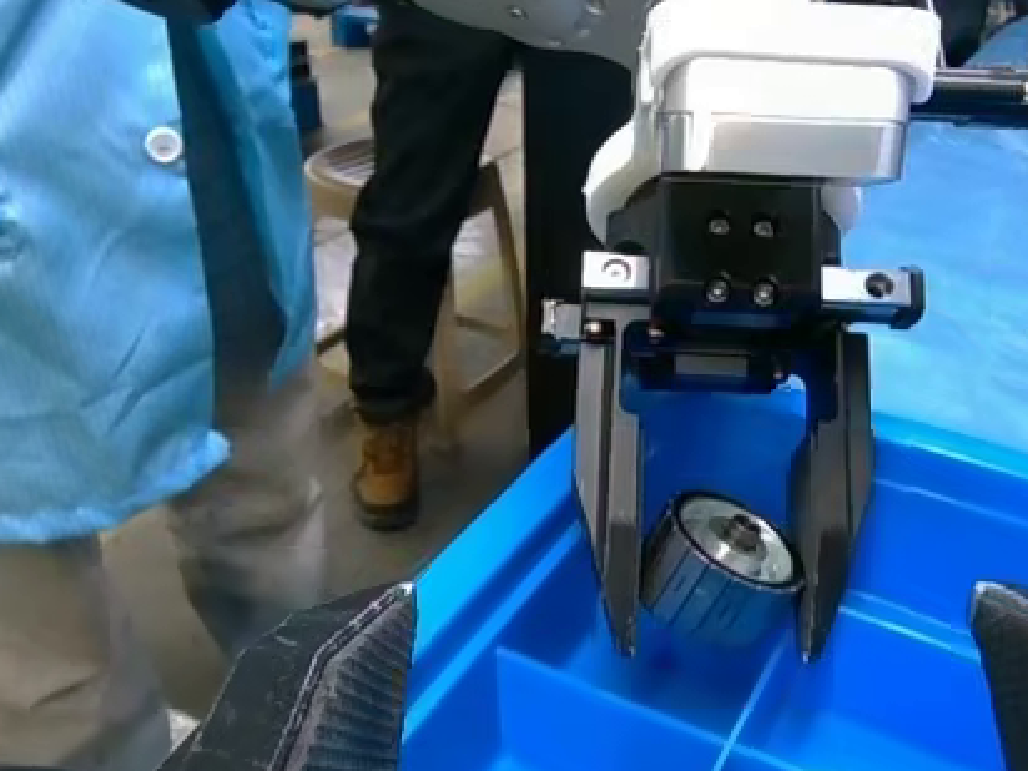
Question: Would the lens need a longer focus distance for the metal roller than for the blue coat?
Answer: no

Question: From the viewpoint of someone facing the lens, which side is the metal roller on when compared to the blue coat, right or left?
Answer: left

Question: Measuring horizontal pixel position from the image's left edge, is the metal roller nearer to that edge than the blue coat?
Answer: no

